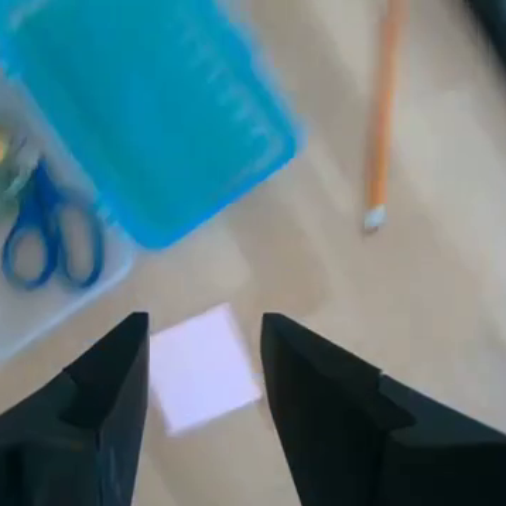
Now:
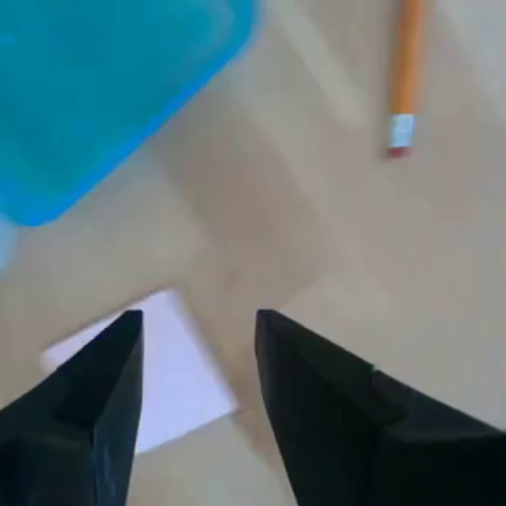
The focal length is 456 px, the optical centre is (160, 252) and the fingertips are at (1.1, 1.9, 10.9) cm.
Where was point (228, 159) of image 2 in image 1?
[270, 227]
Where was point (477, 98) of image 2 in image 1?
[419, 203]
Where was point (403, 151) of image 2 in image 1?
[377, 229]
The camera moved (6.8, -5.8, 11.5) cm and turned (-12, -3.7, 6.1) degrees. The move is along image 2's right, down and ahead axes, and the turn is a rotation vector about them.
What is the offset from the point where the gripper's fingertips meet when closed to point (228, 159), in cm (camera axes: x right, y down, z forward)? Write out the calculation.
In image 1: (270, 227)
Lens distortion: small
Corrected for the turn = (270, 227) rotated by (12, 3.7, -6.1) degrees = (298, 113)
Disparity in x = 298 − 228 = 70 px
Pixels from centre = 298 − 160 = 138 px
Depth = (focal length × move right − pixels from centre × move ahead) / disparity = (456 × 6.8 − 138 × 11.5) / 70 = (3100.8 − 1587) / 70 = 1513.8 / 70 = 21.6 cm
Right of the camera = (x − centre x) × depth / focal length = (228 − 160) × 21.6 / 456 = 3.2 cm
Down from the camera = (y − centre y) × depth / focal length = (159 − 252) × 21.6 / 456 = -4.4 cm
Offset = (right, down, depth) − fingertips = (3.2, -4.4, 21.6) − (1.1, 1.9, 10.9) = (2.1, -6.3, 10.7) cm
Would closing now pinch that exact spot? no
